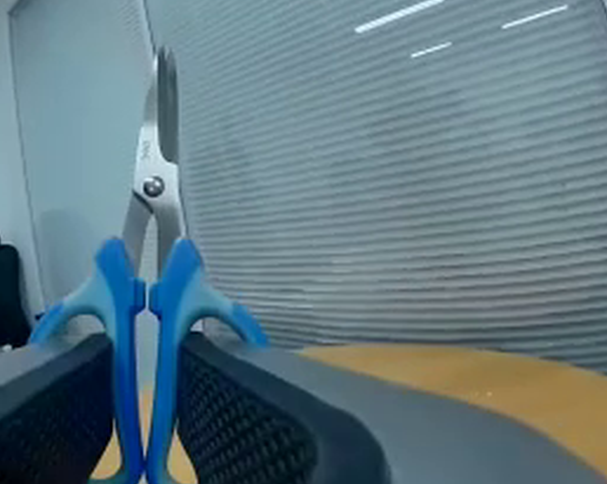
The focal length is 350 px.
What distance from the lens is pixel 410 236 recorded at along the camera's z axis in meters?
0.807

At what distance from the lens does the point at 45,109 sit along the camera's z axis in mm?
1225

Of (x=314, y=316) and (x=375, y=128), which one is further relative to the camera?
(x=314, y=316)

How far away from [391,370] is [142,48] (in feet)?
3.643

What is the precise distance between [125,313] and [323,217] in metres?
0.787

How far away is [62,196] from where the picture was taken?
1291mm

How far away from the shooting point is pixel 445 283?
2.622 feet

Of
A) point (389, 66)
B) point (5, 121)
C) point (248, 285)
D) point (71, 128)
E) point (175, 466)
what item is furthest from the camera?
point (5, 121)

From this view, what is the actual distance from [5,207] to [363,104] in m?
1.855

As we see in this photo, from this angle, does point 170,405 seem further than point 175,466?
No

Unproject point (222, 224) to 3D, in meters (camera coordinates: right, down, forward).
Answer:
(-0.222, -0.046, 1.000)

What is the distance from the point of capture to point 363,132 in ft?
2.591

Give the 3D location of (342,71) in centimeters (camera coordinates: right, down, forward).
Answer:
(10.5, -36.7, 77.0)

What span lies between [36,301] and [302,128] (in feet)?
5.444

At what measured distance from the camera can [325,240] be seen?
88.8cm

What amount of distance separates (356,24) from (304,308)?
68.0 cm

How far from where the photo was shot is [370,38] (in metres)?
0.725

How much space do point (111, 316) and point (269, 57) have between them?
866 mm

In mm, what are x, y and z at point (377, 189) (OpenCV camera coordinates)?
(161, -109, 809)

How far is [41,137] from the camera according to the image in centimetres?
128.1

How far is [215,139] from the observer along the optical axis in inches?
37.08

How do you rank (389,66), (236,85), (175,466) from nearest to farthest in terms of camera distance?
1. (175,466)
2. (389,66)
3. (236,85)

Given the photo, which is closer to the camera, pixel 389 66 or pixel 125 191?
pixel 389 66
